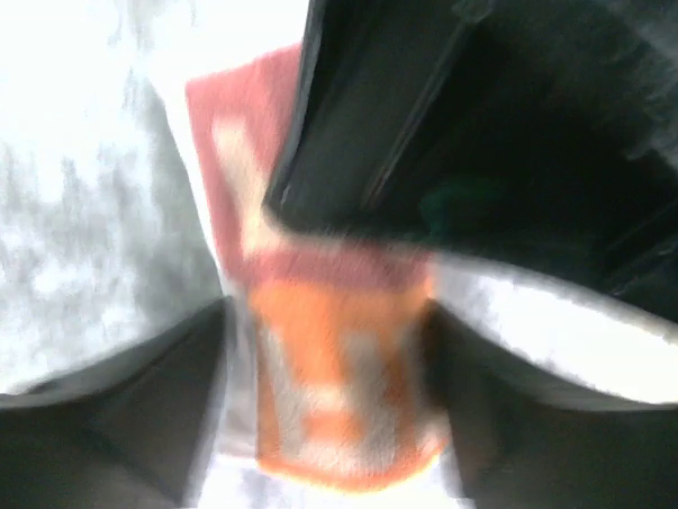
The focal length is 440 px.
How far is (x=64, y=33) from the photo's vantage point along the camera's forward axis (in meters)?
0.125

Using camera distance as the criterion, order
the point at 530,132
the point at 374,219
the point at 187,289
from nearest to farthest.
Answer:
1. the point at 530,132
2. the point at 374,219
3. the point at 187,289

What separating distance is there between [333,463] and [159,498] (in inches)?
1.97

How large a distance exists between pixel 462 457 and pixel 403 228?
5.2 cm

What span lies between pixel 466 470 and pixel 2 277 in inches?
5.68

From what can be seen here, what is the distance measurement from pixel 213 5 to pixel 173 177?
0.054 metres

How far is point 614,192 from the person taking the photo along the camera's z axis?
0.213 feet

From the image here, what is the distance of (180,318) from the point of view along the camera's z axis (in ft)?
0.513

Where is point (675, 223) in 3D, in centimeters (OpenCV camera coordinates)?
(4.8, -0.4, 6.2)

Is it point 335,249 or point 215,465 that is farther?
point 215,465

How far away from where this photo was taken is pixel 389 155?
0.274 feet

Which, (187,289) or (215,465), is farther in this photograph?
(215,465)

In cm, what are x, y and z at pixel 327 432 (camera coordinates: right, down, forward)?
(-0.3, 5.0, 12.4)

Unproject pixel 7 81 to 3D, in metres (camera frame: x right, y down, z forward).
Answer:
(-0.094, -0.049, 0.124)

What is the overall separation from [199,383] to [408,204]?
0.070 m

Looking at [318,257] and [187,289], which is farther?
[187,289]

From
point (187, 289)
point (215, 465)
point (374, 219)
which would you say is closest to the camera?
point (374, 219)

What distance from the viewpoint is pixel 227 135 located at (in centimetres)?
11.4

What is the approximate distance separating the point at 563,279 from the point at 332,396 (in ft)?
0.237

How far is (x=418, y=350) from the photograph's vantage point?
0.122 m

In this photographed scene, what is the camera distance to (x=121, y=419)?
0.074 m

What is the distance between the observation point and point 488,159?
0.074 meters

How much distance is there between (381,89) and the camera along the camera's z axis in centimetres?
7.8
